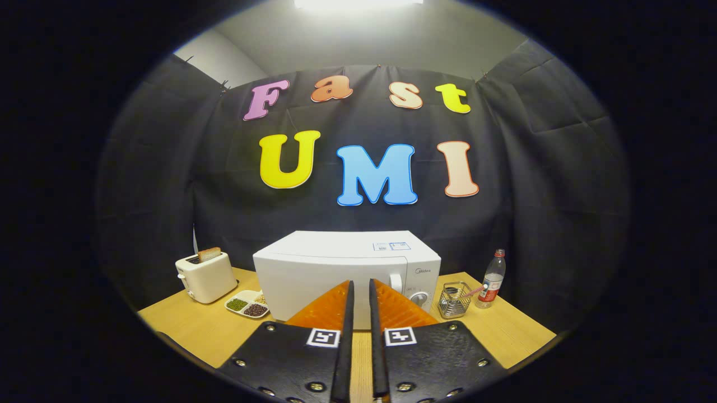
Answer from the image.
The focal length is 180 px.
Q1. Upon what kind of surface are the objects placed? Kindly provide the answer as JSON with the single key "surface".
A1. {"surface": "light wooden table"}

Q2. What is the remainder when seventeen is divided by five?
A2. The remainder is two.

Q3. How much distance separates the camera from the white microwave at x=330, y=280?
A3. 13.0 in

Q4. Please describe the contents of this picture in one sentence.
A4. A gripper with orange fingers faces a table holding a white microwave, a toaster, a divided dish, a wire basket and a bottle, with colourful letters displayed on dark cloth behind them.

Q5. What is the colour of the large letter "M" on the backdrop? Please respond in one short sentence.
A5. The letter "M" is blue.

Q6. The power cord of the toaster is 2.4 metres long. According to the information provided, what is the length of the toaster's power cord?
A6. 2.4 metres

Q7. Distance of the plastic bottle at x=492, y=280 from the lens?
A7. 14.2 in

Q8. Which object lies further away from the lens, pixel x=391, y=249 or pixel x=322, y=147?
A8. pixel x=322, y=147

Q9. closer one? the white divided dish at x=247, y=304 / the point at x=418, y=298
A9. the point at x=418, y=298

